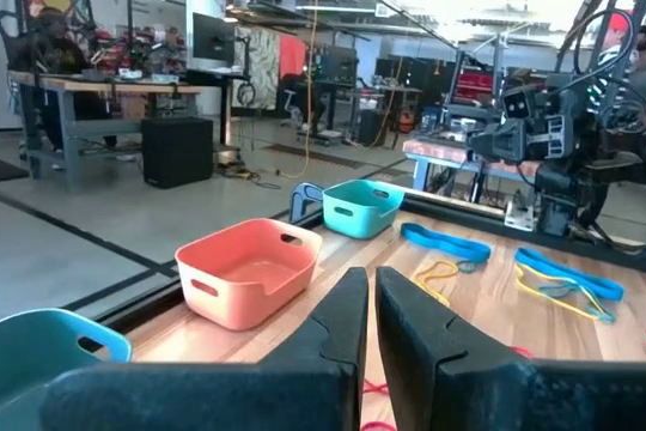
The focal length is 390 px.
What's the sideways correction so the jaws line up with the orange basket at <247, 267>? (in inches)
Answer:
Around 4.9 in left.
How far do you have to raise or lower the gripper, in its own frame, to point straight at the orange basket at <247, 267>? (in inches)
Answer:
Move the gripper 6.5 in down.
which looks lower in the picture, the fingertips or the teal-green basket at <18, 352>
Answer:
The teal-green basket at <18, 352> is lower in the picture.
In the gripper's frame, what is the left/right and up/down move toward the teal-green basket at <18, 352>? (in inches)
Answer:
You'd move 9.2 in left and 4.8 in down.
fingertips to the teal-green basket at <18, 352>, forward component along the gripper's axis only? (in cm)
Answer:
12.2 cm forward.
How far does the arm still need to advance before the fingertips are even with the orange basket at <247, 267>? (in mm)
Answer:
Still 332 mm.
